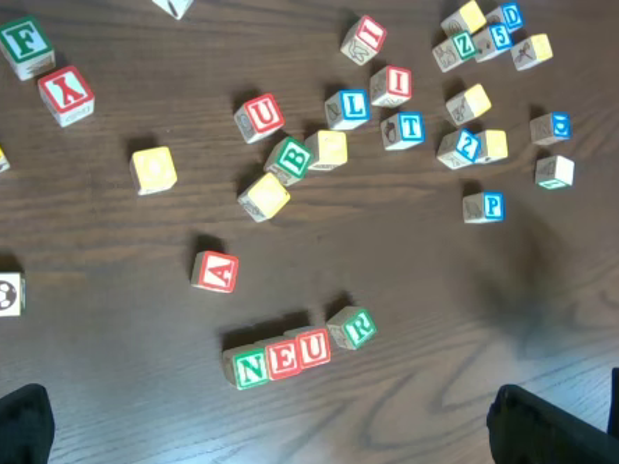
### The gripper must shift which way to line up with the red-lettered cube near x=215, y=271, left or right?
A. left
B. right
A

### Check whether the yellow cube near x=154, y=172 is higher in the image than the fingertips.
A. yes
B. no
A

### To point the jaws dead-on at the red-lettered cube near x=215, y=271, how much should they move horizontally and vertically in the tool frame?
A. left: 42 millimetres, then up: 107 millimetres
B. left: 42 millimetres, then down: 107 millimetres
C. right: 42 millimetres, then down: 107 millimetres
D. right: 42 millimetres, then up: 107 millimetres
B

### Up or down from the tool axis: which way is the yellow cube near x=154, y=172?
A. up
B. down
B

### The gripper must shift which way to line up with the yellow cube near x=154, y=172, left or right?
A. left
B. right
A

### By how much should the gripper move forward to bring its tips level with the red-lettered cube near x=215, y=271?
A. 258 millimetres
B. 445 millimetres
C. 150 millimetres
A

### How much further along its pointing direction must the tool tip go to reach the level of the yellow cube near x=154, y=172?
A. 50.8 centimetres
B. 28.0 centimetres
B

